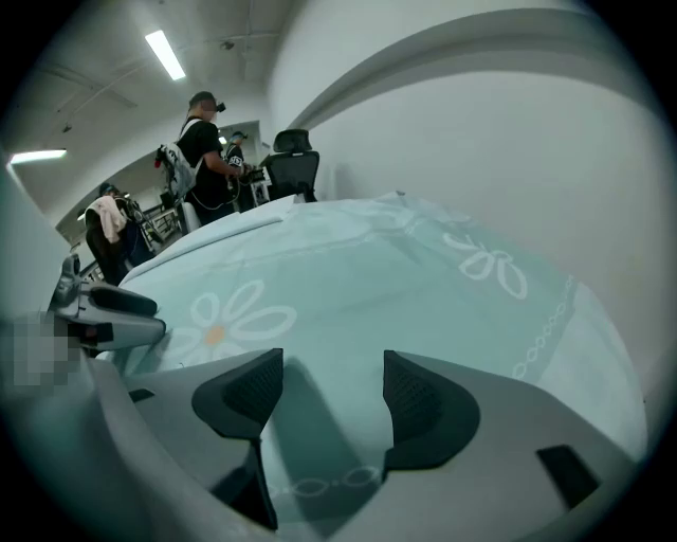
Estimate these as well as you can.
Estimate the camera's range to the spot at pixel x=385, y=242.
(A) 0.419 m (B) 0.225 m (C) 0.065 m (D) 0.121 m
(B)
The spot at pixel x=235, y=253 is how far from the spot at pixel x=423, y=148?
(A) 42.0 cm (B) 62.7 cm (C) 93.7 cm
(C)
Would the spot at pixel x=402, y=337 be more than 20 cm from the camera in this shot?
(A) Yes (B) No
(B)
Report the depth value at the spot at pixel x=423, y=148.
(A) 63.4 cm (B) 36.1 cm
(A)
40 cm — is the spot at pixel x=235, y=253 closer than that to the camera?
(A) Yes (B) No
(A)
